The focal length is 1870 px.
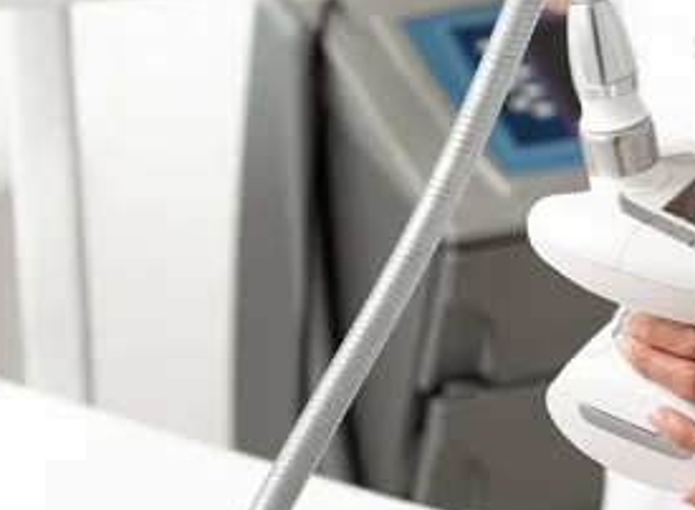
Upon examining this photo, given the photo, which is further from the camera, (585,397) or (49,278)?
(49,278)

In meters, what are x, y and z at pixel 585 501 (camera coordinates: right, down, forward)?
(0.25, 0.26, 1.97)

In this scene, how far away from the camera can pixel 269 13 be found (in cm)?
205

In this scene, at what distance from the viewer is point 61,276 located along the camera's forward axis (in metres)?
1.77

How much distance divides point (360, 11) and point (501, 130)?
217 millimetres

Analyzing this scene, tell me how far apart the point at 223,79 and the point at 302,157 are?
266 millimetres

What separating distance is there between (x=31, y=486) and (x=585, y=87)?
2.61 feet

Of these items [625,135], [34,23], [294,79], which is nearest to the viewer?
[625,135]

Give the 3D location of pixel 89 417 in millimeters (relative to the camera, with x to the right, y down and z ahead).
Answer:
(-225, 142, 1624)

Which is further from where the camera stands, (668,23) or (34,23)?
(34,23)

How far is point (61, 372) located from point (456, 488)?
42 cm

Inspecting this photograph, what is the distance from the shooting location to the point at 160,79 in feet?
7.53

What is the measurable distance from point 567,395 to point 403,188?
2.94 feet

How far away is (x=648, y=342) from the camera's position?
2.99 feet

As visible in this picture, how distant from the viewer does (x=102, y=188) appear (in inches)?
94.4

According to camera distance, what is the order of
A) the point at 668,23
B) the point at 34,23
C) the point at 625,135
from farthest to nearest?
the point at 34,23, the point at 668,23, the point at 625,135

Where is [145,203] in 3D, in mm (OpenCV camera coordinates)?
(-258, -66, 2384)

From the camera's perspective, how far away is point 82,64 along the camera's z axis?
2341mm

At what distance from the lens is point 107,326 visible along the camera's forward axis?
2.48 m

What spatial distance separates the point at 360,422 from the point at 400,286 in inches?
43.8

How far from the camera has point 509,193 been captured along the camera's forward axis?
1823mm

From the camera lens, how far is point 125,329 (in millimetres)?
2466
